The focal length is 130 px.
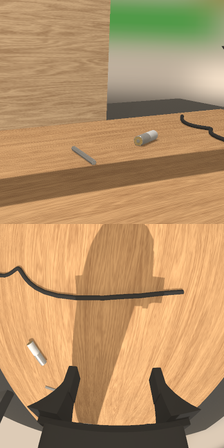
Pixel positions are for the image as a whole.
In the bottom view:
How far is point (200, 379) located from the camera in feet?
0.849

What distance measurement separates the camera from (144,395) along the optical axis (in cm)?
28.5

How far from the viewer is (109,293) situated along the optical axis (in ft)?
0.543

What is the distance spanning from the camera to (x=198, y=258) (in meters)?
0.131

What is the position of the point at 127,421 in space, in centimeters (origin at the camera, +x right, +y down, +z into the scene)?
(4.9, 28.8, 37.2)

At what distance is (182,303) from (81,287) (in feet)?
0.475

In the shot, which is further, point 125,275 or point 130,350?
point 130,350

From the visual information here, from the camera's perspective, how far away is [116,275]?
0.153 meters

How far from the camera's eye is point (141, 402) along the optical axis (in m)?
0.301

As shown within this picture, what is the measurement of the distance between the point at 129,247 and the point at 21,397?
1.633 ft

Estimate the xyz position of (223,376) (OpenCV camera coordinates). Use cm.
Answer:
(31.6, 11.6, 26.1)

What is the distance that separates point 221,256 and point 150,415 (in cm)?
44.1

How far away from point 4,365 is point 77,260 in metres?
0.313

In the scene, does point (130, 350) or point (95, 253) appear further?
point (130, 350)

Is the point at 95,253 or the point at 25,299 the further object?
the point at 25,299

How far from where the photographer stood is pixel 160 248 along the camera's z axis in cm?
13.1

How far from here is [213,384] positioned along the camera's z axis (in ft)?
0.912
